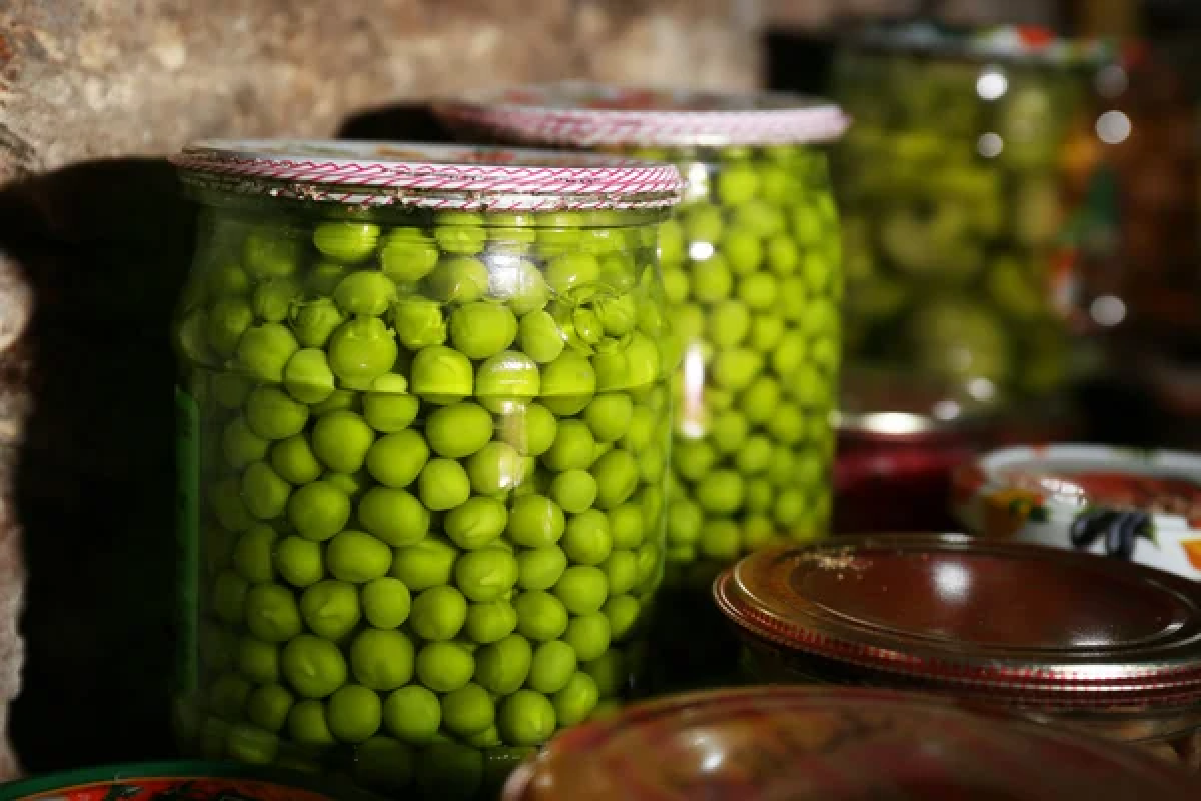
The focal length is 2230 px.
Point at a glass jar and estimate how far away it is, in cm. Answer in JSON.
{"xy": [723, 317], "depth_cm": 45.9}
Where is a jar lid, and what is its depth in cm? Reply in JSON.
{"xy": [429, 177], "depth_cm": 37.5}
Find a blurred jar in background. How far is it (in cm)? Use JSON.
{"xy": [961, 201], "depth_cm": 60.6}
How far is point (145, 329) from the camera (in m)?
0.447
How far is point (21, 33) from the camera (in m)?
0.407
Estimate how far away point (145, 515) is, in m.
0.454
